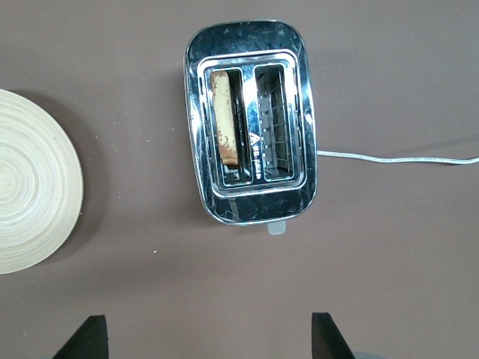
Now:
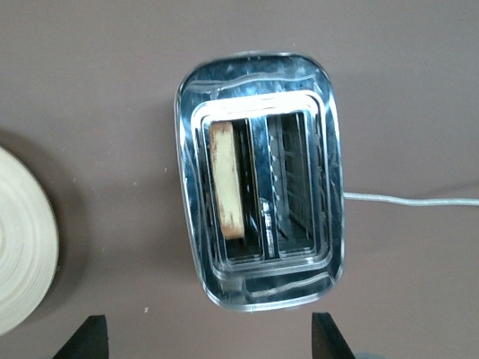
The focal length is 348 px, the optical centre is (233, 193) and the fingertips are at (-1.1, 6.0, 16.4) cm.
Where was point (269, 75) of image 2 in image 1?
[257, 36]
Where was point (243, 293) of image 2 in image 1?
[236, 213]
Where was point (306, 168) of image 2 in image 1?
[286, 113]
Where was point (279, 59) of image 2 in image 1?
[264, 24]
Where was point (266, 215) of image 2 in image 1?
[254, 147]
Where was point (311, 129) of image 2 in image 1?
[289, 80]
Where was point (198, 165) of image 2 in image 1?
[201, 104]
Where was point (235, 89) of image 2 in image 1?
[230, 47]
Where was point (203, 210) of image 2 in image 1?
[205, 140]
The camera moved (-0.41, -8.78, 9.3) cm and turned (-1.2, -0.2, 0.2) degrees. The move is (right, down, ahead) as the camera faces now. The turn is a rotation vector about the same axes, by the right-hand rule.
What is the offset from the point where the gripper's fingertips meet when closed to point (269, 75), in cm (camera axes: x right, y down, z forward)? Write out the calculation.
Match in image 1: (257, 36)
Lens distortion: small
With the camera's turn undone = (257, 36) rotated by (1.2, 0.2, -0.2) degrees = (258, 27)
Shift in y = 27 - 75 = -48 px
Pixels from centre = 27 - 193 = -166 px
Depth = (focal length × move down - pixels from centre × move ahead) / shift = (348 × (-8.78) - (-166) × 9.3) / (-48) = (-3055.44 - (-1543.8)) / (-48) = -1511.64 / (-48) = 31.5 cm
Right of the camera = (x - centre x) × depth / focal length = (269 - 233) × 31.5 / 348 = 3.3 cm
Down from the camera = (y - centre y) × depth / focal length = (75 - 193) × 31.5 / 348 = -10.7 cm
Offset = (right, down, depth) - fingertips = (3.3, -10.7, 31.5) - (-1.1, 6.0, 16.4) = (4.4, -16.7, 15.1) cm
Between the fingers? no
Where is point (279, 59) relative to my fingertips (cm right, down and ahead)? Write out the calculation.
Match in image 1: (264, 24)
Lens distortion: small
With the camera's turn undone = (264, 24) rotated by (1.2, 0.2, -0.2) degrees = (265, 15)
Shift in y = 15 - 59 = -44 px
Pixels from centre = 15 - 193 = -178 px
Depth = (focal length × move down - pixels from centre × move ahead) / shift = (348 × (-8.78) - (-178) × 9.3) / (-44) = (-3055.44 - (-1655.4)) / (-44) = -1400.04 / (-44) = 31.8 cm
Right of the camera ≈ 4.3 cm
Down from the camera ≈ -12.4 cm
Offset = (right, down, depth) - fingertips = (4.3, -12.4, 31.8) - (-1.1, 6.0, 16.4) = (5.4, -18.4, 15.4) cm
Between the fingers? no
